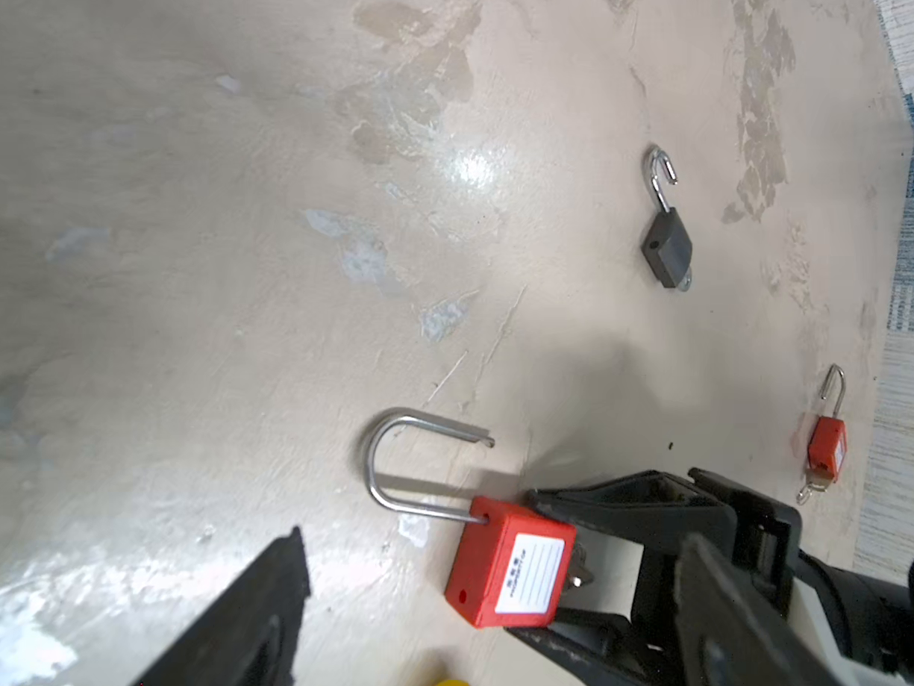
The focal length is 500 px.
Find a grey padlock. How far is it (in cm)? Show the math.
Pixel: (665, 246)
Edges: (665, 288), (669, 157)
Apparent size = sqrt((669 - 665)^2 + (288 - 157)^2) = 131 px
True size: about 6.9 cm
Distance from the camera = focal length * true size / apparent size = 500 * 6.9 / 131 = 26.3 cm
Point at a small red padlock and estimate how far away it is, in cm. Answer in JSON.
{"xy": [826, 444], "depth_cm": 48.3}
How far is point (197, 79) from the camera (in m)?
0.130
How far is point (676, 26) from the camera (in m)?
0.282
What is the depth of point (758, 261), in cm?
38.0
